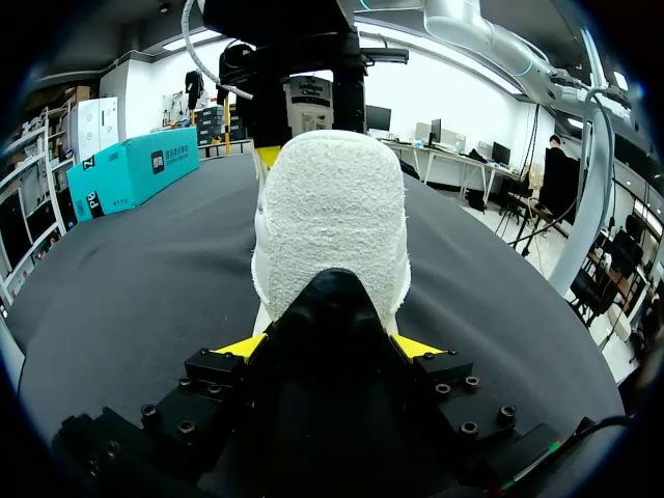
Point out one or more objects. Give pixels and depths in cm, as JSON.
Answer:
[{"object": "shoe", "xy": [329, 217], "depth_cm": 7.5}]

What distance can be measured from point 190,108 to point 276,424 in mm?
2872

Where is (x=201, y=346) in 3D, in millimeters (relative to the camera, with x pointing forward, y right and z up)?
(116, -84, -60)

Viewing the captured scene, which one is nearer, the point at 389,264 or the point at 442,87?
the point at 389,264

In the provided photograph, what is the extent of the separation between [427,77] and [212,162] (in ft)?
11.759

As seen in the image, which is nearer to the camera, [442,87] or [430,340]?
[430,340]

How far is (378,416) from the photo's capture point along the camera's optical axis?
9.0 cm

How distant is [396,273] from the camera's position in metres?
0.086

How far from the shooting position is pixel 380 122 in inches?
106.06

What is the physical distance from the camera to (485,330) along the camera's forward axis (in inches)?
5.32

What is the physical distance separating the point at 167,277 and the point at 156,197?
0.345 meters

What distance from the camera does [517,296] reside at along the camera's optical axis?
16.7 centimetres

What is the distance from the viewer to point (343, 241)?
0.078 meters

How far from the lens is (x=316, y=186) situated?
0.073m

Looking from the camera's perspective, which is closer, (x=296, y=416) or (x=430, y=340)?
(x=296, y=416)

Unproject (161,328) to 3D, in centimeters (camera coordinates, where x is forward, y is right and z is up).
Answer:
(12.0, -12.5, -5.5)

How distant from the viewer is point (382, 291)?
3.32 inches

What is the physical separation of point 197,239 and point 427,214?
0.333 m
